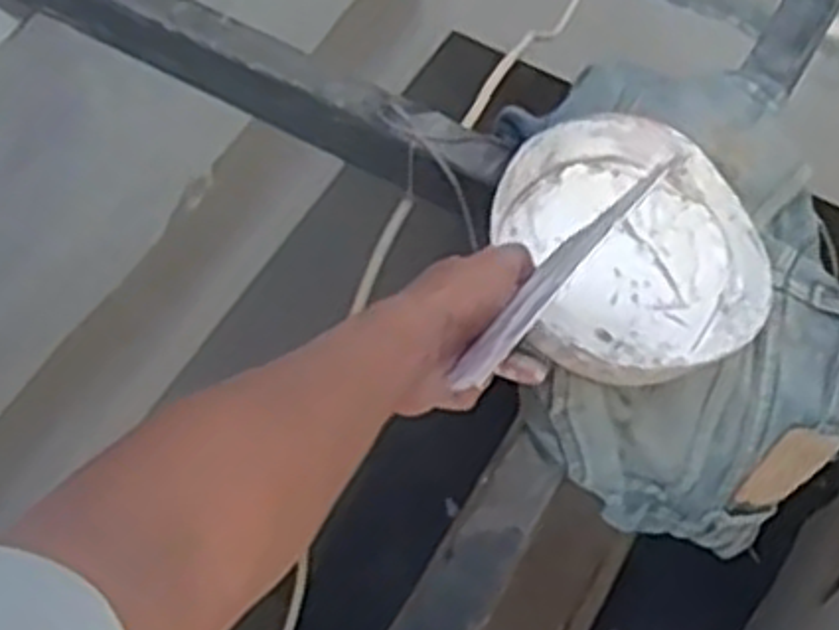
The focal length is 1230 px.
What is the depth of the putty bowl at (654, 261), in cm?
81.5
